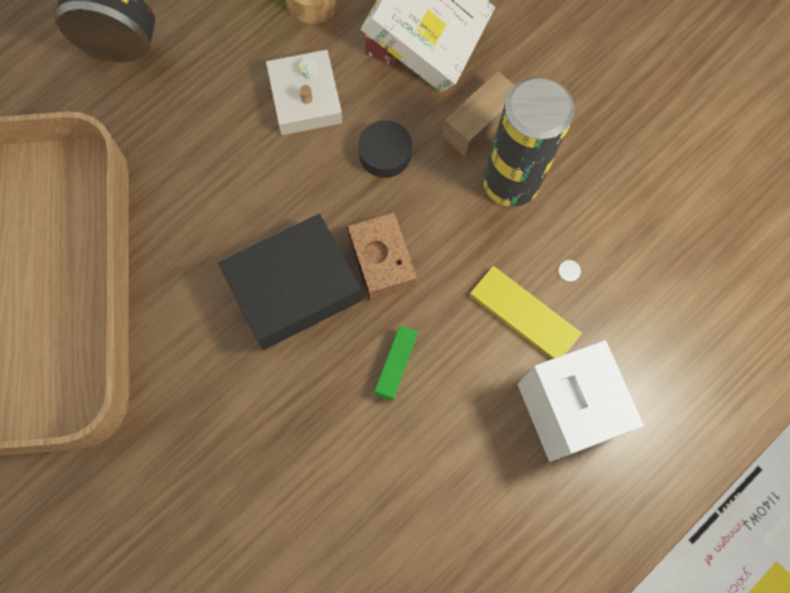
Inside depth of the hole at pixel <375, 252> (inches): 0.3 in
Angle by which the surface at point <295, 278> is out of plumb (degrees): 90°
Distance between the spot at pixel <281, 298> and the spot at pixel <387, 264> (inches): 3.8 in
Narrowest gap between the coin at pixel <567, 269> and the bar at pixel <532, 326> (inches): 1.3 in
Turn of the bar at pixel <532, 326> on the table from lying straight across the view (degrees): 39°
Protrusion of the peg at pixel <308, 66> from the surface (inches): 0.3 in
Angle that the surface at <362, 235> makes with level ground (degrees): 0°
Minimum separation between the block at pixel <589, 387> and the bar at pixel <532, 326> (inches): 0.2 in
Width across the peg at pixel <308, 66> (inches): 0.7 in
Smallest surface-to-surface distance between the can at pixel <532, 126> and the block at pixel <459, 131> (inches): 0.8 in
